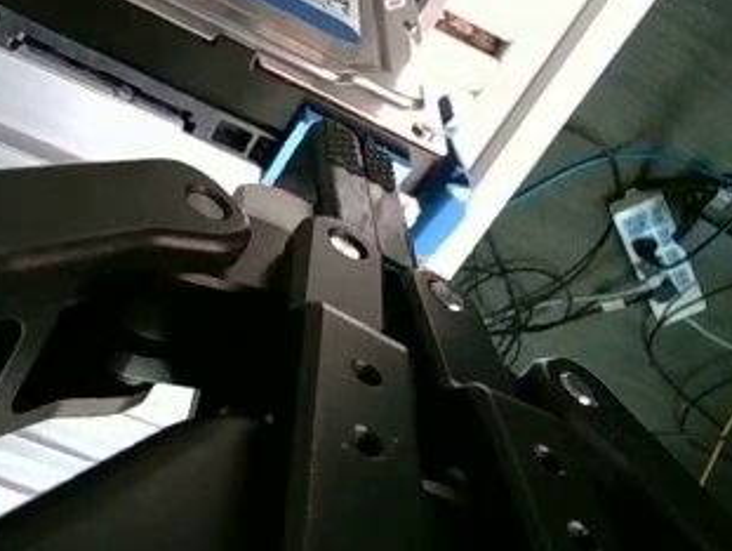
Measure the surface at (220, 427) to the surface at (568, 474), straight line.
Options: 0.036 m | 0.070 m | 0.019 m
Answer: 0.036 m
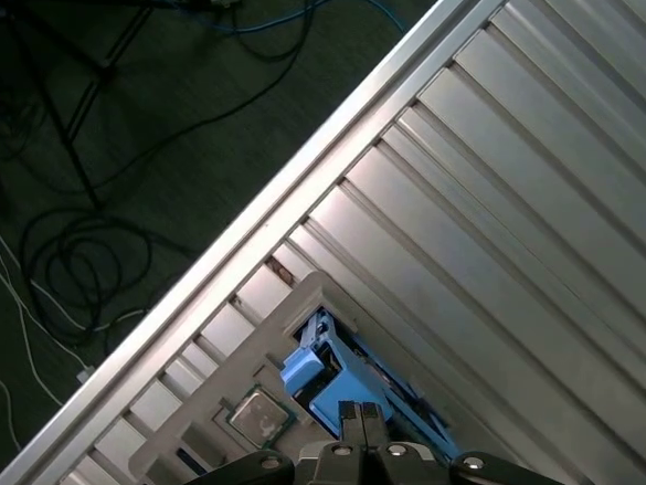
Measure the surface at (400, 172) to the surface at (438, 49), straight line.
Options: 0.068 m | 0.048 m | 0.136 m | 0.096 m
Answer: 0.096 m
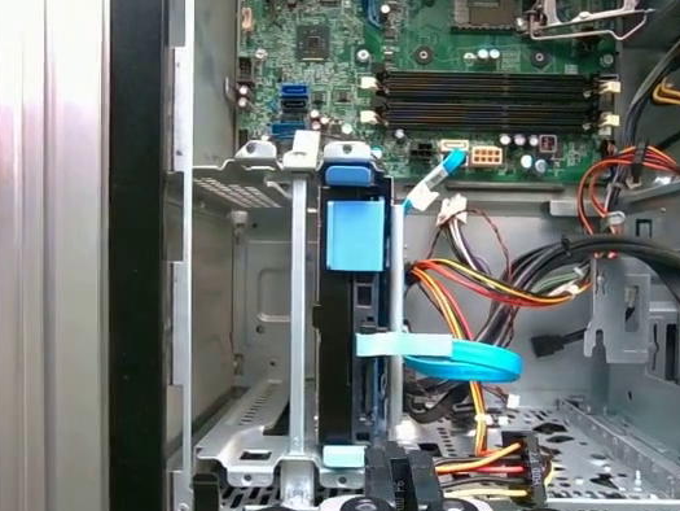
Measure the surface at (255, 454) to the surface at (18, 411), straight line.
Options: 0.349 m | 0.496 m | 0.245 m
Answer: 0.245 m
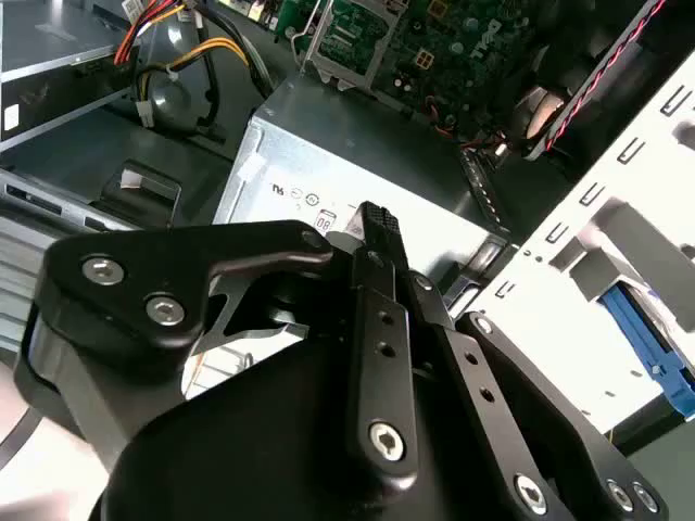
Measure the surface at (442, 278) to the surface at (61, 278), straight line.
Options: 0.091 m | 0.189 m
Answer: 0.189 m
